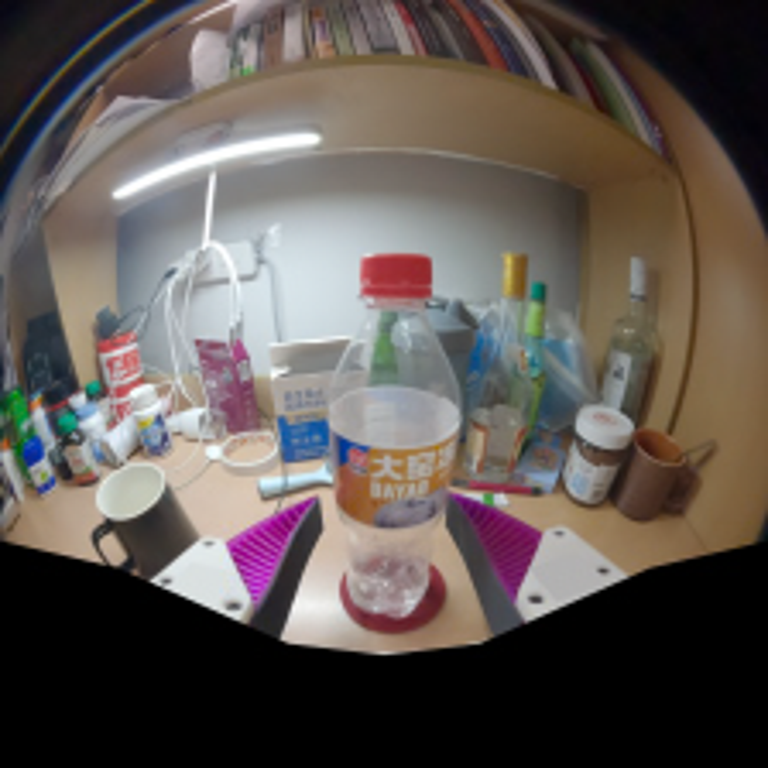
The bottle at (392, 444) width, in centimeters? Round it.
5
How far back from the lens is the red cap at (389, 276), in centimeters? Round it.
11
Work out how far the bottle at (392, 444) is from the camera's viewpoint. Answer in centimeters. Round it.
12
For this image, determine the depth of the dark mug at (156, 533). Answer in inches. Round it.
7
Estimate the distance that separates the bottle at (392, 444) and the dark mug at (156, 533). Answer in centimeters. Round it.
23
